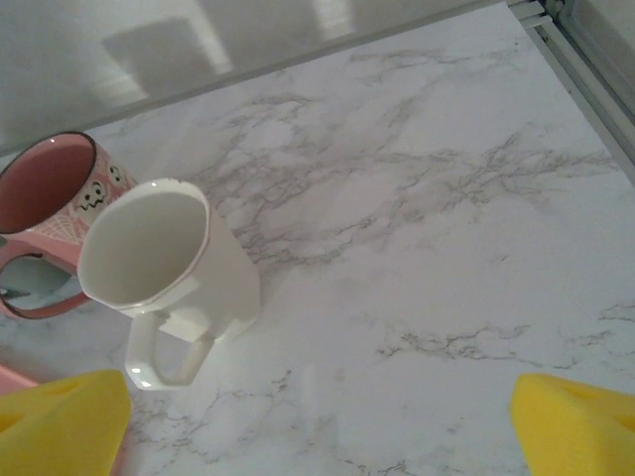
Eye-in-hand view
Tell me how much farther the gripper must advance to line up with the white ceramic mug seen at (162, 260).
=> 6.9 in
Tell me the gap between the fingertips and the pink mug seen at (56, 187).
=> 11.8 in
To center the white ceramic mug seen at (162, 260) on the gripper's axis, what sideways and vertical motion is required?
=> 4.4 in to the left, 2.2 in down
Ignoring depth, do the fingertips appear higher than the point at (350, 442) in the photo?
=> yes
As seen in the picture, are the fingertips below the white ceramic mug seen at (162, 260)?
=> yes
